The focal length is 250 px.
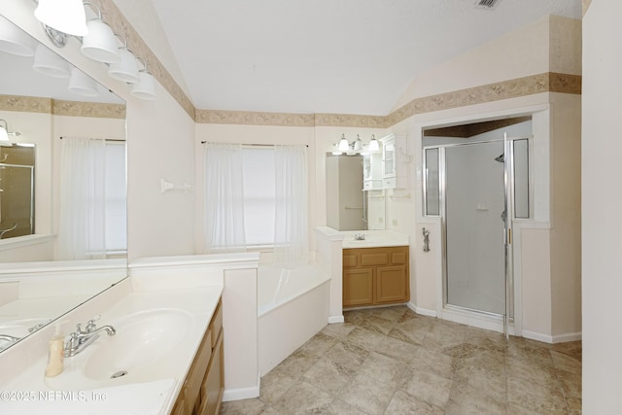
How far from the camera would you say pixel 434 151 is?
2871 millimetres

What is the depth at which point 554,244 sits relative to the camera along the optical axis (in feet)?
7.54

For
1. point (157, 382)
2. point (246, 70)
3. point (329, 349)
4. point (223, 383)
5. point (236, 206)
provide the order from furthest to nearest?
1. point (236, 206)
2. point (246, 70)
3. point (329, 349)
4. point (223, 383)
5. point (157, 382)

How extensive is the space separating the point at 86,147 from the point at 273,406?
1825mm

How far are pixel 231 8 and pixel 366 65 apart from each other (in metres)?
1.43

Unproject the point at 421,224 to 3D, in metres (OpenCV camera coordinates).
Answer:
(1.27, 0.20, 2.88)

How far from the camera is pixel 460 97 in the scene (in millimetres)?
2633

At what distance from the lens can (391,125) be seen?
3.46 meters

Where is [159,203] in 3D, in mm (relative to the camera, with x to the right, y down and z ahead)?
(-1186, -31, 1968)

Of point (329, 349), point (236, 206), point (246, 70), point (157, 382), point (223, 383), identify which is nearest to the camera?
point (157, 382)

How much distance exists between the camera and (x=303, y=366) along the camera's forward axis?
2023 mm

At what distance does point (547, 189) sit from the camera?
2.30 metres

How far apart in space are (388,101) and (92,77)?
303 centimetres

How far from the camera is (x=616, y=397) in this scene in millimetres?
879

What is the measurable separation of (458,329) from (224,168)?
3159mm

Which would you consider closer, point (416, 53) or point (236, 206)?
point (416, 53)

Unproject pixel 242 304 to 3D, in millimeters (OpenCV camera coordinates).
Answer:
(-454, 644, 1661)

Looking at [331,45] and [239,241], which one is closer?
[331,45]

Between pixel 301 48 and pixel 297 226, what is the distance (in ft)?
6.51

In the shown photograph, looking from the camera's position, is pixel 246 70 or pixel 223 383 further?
pixel 246 70

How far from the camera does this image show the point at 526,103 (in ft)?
7.70

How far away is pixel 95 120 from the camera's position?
1.22m

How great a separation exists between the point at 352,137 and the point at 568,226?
8.03 feet
